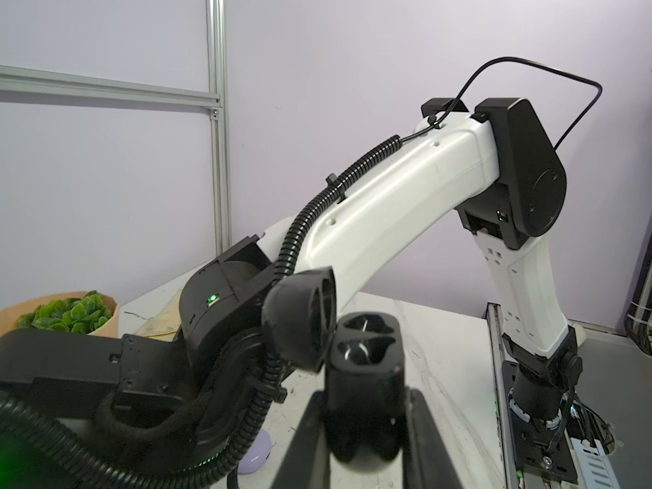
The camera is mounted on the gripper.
[request] Is distance camera to the black charging case near (365, 355) smaller than 20 cm?
[reply] Yes
[request] does point (5, 325) sit closer to the lens than point (638, 268) does
[reply] Yes
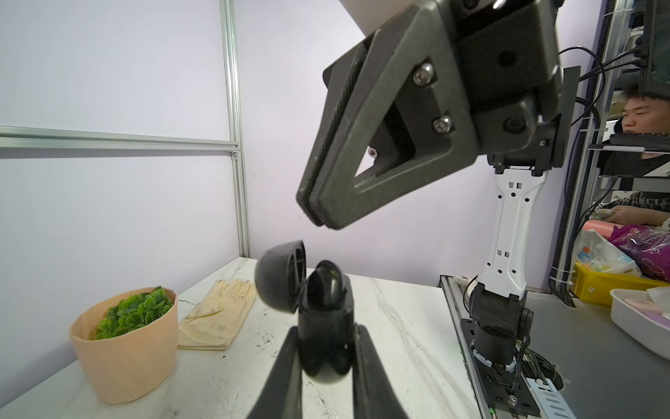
[request] Is distance camera to the glossy black earbud near (328, 285) smaller than 10 cm?
[reply] Yes
[request] does point (548, 58) sit closer to the lens than point (235, 348) does
[reply] Yes
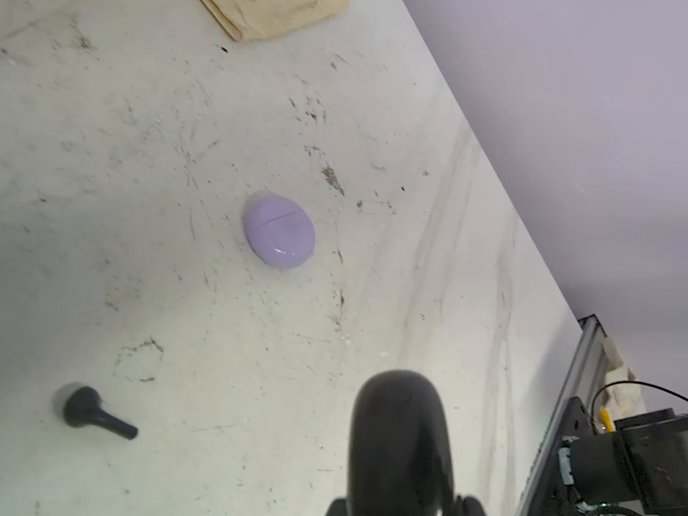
[request] Is distance camera to the closed lilac case near (278, 229) smaller than 13 cm?
[reply] No
[request] does point (538, 466) sit closer to the lens than point (18, 259) does
[reply] No
